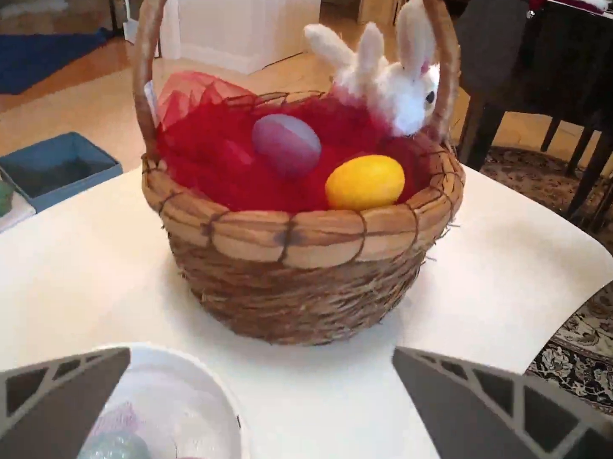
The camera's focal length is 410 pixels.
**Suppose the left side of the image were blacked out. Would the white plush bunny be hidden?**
no

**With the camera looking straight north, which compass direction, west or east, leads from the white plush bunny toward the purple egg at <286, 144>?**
west

